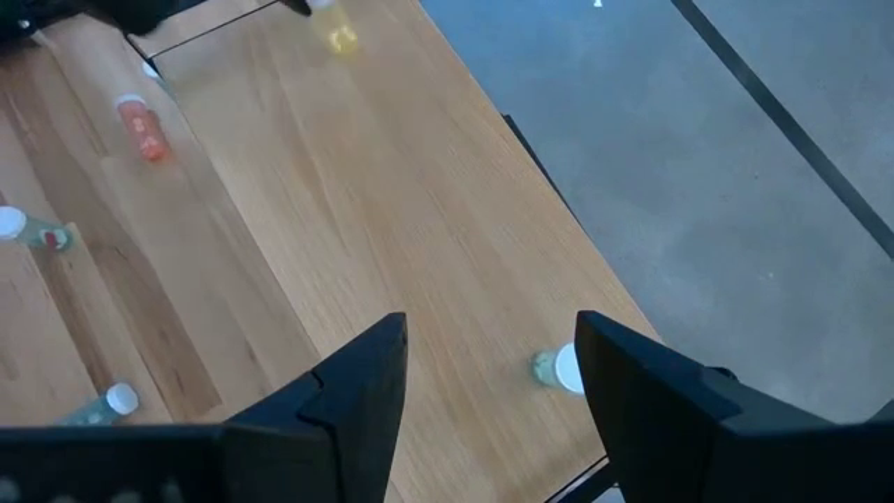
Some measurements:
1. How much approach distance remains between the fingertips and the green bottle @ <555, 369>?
10.4 centimetres
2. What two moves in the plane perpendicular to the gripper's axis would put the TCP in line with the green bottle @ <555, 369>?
Right by 4.1 centimetres, down by 8.5 centimetres
